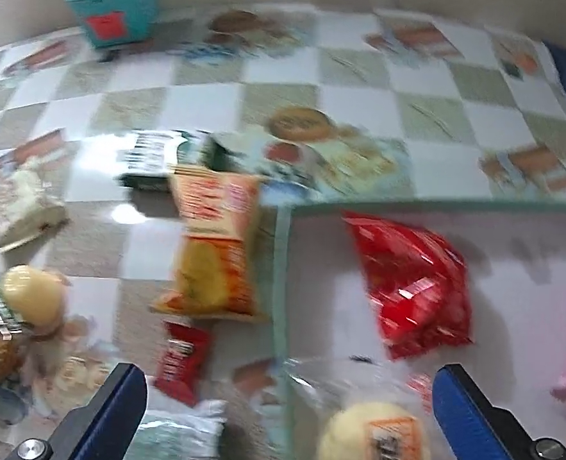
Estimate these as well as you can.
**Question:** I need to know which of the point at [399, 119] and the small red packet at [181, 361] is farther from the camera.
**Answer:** The point at [399, 119].

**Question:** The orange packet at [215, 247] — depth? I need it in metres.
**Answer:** 0.210 m.

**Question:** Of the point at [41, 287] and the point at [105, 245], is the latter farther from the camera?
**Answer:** Yes.

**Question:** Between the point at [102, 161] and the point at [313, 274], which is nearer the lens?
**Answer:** The point at [313, 274].

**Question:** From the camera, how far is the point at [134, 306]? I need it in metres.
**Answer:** 0.233 m.

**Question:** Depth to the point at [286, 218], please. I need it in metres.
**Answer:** 0.226 m.

